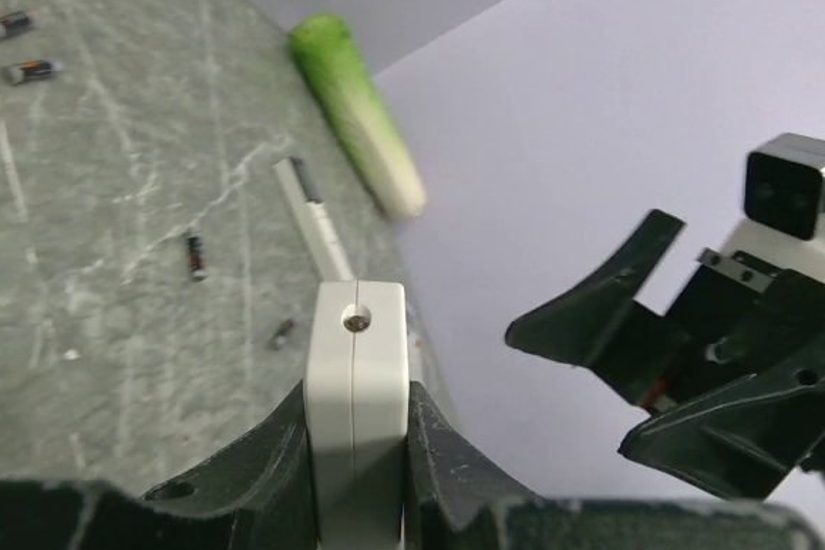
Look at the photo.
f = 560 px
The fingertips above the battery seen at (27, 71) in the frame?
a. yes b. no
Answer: b
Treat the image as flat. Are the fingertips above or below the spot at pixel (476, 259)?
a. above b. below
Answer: b
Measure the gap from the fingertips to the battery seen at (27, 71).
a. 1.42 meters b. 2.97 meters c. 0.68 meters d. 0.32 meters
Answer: d
